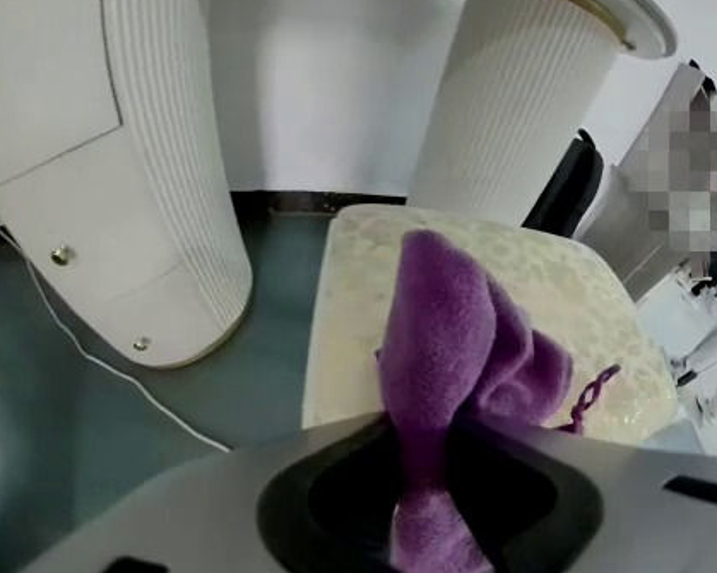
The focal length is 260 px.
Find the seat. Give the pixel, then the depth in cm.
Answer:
(604, 301), 18.1 cm

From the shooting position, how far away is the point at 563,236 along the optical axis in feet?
2.259

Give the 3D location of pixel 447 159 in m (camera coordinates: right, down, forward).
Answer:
(0.155, -0.236, 0.427)

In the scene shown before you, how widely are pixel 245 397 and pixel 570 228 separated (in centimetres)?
103.8

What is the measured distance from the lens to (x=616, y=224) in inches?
32.15

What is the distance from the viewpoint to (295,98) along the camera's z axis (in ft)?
2.009

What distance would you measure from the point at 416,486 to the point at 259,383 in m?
0.506

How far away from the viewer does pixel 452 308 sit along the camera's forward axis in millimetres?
89

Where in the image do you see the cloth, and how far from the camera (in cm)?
(442, 349), 8.6 cm

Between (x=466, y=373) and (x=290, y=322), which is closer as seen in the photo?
(x=466, y=373)

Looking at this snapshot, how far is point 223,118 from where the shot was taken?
63.1 cm

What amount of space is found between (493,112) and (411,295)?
1.315 ft

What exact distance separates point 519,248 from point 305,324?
511 mm

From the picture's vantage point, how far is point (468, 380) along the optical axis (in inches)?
3.27

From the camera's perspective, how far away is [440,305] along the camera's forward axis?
0.091 m

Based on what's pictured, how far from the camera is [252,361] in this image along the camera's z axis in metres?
0.553

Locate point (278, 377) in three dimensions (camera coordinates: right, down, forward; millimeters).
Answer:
(-173, 189, 538)

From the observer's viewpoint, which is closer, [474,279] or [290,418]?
[474,279]

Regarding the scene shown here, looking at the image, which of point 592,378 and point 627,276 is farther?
point 627,276
